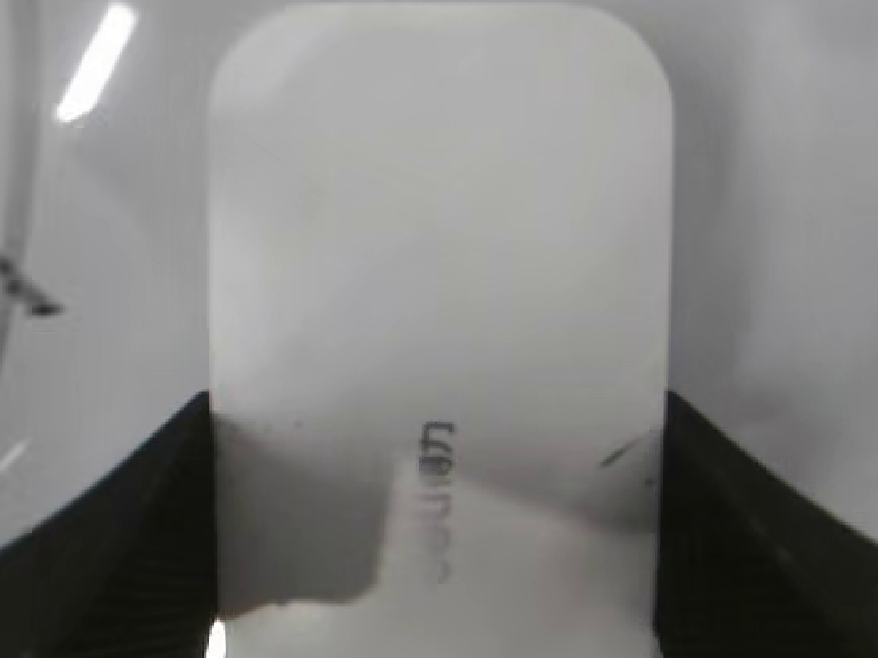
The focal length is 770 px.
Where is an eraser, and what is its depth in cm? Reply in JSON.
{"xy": [442, 323], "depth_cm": 10.8}
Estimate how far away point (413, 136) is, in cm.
10.5
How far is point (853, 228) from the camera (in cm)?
13.5
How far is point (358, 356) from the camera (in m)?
0.109
